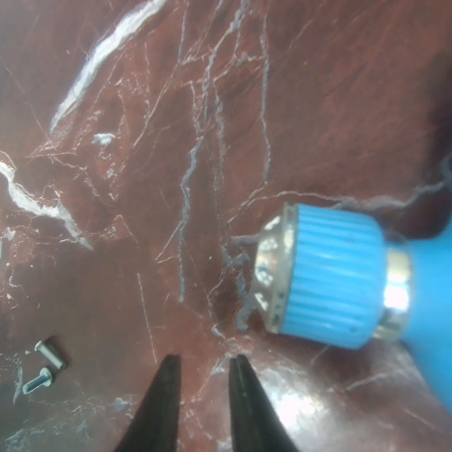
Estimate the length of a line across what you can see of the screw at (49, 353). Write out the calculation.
Physical size ~ 2.4 cm
Edges: (37, 343), (65, 366)
Size in pixels = sqrt((65 - 37)**2 + (366 - 343)**2) = 36 px
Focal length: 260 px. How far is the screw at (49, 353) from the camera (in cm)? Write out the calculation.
Distance from the camera = focal length * physical size / size in pixels = 260 * 2.4 / 36 = 17.3 cm
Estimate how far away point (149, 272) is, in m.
0.13
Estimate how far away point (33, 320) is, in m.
0.18
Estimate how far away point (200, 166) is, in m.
0.12
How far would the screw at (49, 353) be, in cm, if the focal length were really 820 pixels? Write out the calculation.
Distance from the camera = focal length * physical size / size in pixels = 820 * 2.4 / 36 = 54.7 cm
